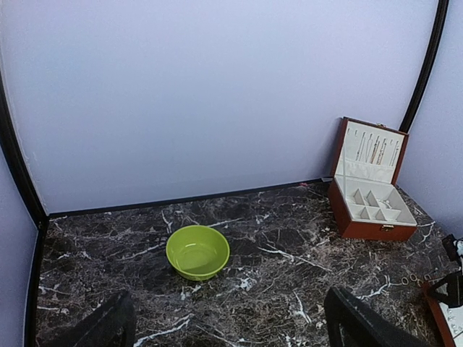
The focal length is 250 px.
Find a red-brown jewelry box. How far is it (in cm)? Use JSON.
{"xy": [372, 211], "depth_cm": 59.8}
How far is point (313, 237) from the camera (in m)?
0.54
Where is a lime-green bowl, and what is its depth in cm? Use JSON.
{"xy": [197, 249], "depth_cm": 46.6}
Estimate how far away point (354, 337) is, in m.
0.07
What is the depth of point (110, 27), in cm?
34.5
